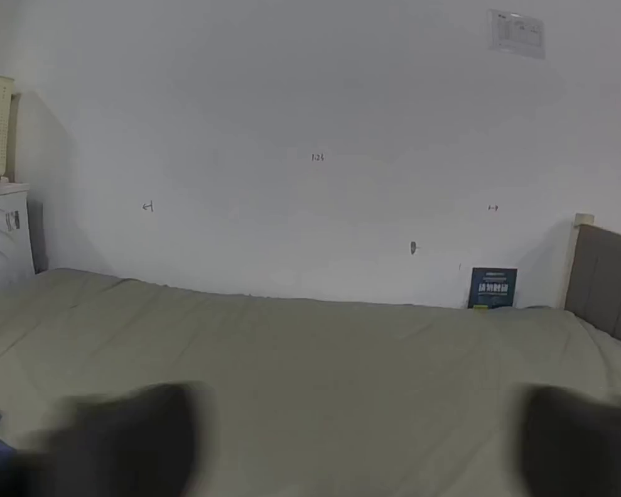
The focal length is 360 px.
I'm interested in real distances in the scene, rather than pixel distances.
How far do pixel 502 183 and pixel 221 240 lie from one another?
3.280ft

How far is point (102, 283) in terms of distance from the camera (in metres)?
1.164

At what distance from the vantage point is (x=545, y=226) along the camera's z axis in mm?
1080

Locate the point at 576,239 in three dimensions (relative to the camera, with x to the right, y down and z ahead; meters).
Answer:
(0.905, -0.022, 0.991)

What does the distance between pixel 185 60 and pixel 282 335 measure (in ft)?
3.288

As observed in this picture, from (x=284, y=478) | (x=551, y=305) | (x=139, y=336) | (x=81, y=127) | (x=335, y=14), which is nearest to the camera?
(x=284, y=478)

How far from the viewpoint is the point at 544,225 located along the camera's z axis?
108.0cm

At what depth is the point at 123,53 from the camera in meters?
1.158

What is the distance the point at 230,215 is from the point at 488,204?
0.891 meters

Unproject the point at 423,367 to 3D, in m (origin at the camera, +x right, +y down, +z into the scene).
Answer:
(0.248, 0.271, 0.749)

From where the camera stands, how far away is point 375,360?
78.1cm

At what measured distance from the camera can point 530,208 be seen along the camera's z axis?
3.533ft

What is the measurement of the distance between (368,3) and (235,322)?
3.607 ft

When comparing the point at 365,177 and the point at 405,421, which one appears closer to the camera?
the point at 405,421

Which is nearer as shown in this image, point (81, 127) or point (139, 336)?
point (139, 336)

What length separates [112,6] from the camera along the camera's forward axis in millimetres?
1120

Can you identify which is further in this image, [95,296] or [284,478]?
[95,296]

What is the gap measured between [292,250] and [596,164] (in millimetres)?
1164

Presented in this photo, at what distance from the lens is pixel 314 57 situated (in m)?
1.076

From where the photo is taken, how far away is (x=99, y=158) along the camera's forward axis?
49.62 inches

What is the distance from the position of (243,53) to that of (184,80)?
237mm

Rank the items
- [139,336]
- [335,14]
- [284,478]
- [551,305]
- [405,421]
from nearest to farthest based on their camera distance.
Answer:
[284,478] → [405,421] → [139,336] → [335,14] → [551,305]

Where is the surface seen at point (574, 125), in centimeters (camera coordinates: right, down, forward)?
(93.0, -43.7, 98.2)
